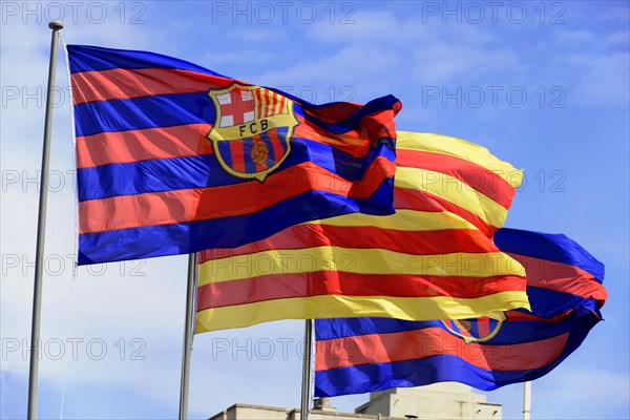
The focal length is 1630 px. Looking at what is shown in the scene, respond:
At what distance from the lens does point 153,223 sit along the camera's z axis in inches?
1051

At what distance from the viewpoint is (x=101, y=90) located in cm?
2761

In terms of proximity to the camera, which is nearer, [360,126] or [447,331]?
[360,126]

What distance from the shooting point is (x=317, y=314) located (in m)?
30.9

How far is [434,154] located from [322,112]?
4894 millimetres

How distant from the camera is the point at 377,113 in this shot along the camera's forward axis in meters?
28.5

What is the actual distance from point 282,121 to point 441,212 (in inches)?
190

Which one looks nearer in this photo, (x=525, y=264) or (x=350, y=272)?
(x=350, y=272)

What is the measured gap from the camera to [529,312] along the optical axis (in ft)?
121

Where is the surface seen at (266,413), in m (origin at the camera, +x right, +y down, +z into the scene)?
(-1.72, 7.17, 57.50)

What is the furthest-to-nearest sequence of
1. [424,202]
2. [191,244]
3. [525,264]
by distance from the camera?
[525,264] → [424,202] → [191,244]

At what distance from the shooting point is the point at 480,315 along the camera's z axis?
103 ft

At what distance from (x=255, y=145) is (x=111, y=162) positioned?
8.27 ft

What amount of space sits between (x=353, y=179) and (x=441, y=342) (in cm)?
855

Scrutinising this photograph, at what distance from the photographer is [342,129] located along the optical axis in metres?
28.6

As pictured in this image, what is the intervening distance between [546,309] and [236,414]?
861 inches

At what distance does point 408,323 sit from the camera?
116 feet

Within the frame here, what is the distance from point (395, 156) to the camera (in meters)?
28.6

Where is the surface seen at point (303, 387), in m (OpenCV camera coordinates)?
(-0.22, 3.55, 32.47)

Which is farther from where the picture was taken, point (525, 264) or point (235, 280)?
point (525, 264)

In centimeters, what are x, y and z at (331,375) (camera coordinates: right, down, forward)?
(35, 353, 3475)

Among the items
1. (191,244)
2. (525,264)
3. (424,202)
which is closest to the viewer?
(191,244)

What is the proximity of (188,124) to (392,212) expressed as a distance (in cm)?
378
